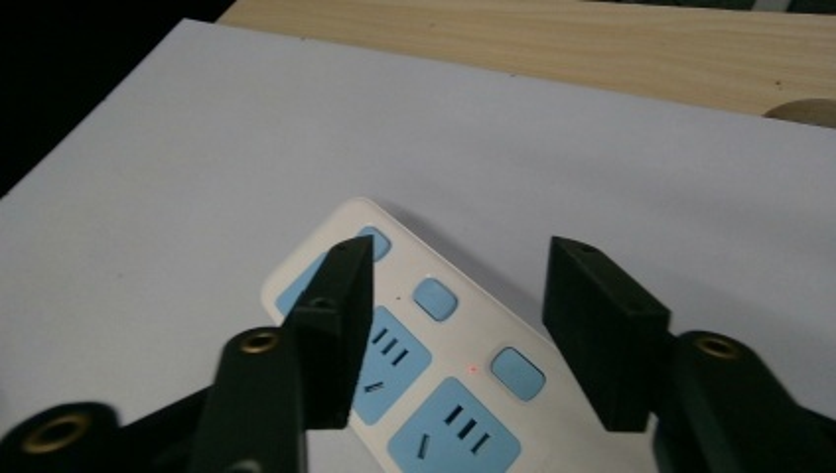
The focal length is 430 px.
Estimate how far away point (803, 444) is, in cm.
5.0
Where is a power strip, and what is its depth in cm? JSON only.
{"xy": [472, 405], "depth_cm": 14.4}
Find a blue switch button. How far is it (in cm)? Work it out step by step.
Location: (515, 369)
Opposite edges: (498, 354), (537, 393)
Apparent span = √((537 - 498)² + (393 - 354)²) = 55 px
True span ≈ 1.8 cm
Depth = focal length × true span / apparent span = 430 × 1.8 / 55 = 14.1 cm
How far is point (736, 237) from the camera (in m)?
0.171
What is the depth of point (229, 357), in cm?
6.4
